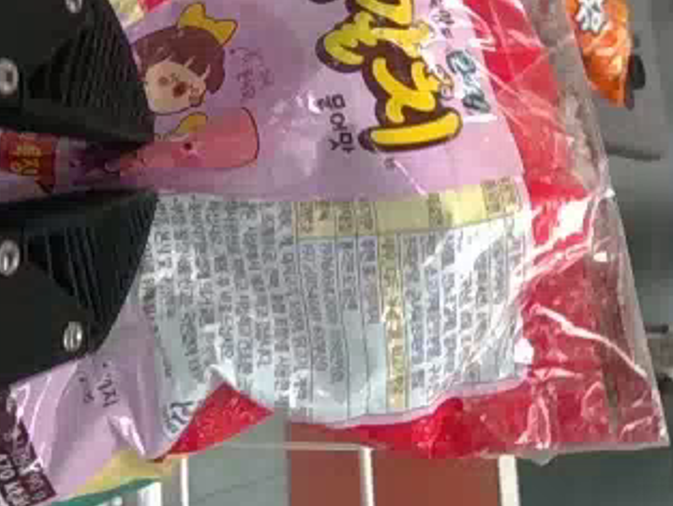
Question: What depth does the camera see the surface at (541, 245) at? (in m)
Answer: About 0.214 m.

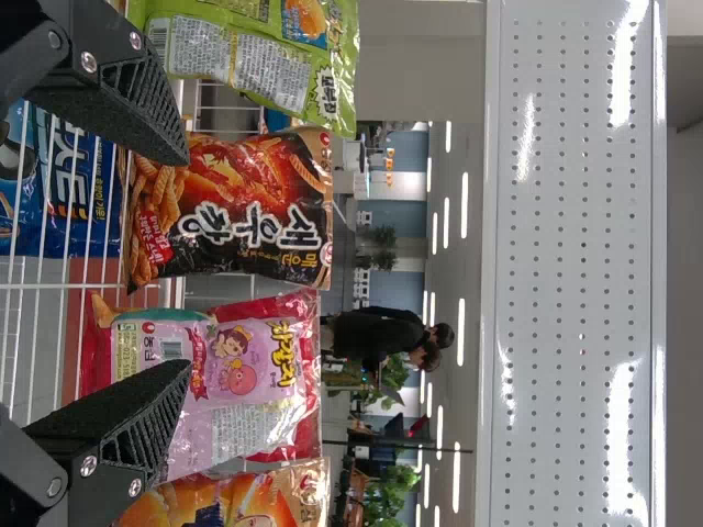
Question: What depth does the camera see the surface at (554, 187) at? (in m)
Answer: About 0.454 m.

